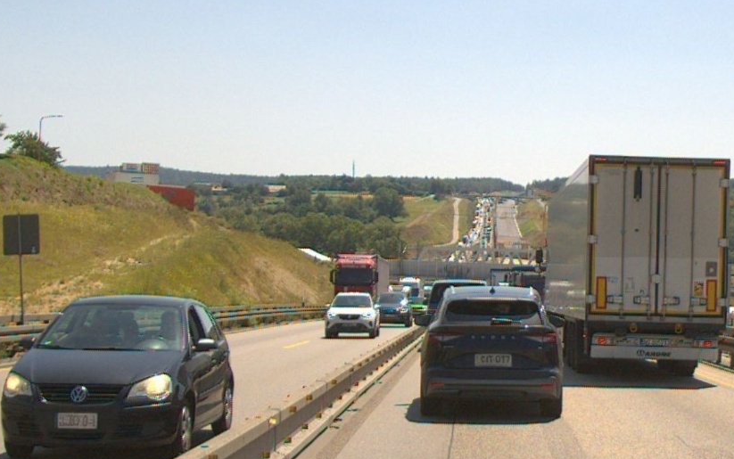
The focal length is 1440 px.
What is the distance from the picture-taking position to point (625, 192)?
1012 inches

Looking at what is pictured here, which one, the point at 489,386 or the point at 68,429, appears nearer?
the point at 68,429

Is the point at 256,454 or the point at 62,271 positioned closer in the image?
the point at 256,454

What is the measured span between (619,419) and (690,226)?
8707mm

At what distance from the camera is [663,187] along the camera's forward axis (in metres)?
25.7

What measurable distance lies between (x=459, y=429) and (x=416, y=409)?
260cm

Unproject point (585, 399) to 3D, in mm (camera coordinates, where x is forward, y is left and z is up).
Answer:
(21023, -3220, -2391)

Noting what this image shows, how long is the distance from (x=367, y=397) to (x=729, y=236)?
8.06m

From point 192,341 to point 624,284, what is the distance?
39.3ft

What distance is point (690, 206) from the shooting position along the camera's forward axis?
25665 mm

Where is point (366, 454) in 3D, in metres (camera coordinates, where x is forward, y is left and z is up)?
(13.97, 0.01, -2.08)

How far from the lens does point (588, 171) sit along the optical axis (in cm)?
2570

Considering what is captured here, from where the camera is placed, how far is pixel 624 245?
25687 mm

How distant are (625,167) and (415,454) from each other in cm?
1297

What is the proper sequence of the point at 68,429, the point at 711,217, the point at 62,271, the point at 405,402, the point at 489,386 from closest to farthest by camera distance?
1. the point at 68,429
2. the point at 489,386
3. the point at 405,402
4. the point at 711,217
5. the point at 62,271

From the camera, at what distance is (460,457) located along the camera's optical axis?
13505 millimetres

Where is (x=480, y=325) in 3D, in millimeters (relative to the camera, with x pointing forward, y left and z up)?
(17305, -1364, -1109)

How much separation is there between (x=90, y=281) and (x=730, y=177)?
1980 inches

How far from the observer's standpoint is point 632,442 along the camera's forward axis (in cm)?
1490

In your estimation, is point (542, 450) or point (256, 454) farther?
point (542, 450)

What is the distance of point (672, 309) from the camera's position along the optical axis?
84.1 ft

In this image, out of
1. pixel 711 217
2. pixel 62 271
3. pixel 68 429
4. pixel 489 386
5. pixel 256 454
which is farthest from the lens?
pixel 62 271

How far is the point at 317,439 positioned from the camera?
15.1 metres
